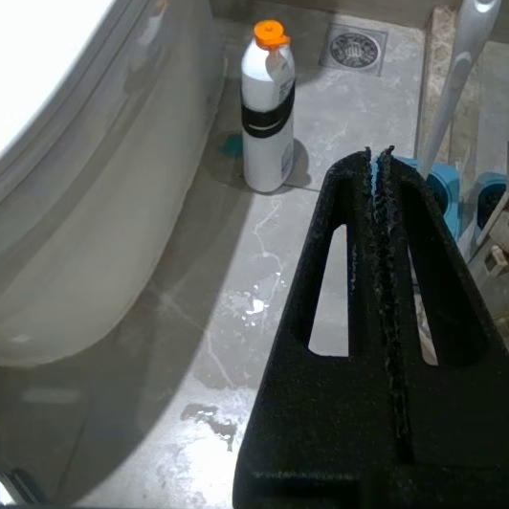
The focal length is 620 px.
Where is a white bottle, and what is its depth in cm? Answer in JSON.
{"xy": [269, 76], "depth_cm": 60.7}
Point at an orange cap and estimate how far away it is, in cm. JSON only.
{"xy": [269, 30], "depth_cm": 59.0}
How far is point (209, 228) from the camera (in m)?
0.769
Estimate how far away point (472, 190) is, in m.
0.566
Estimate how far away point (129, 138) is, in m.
0.575
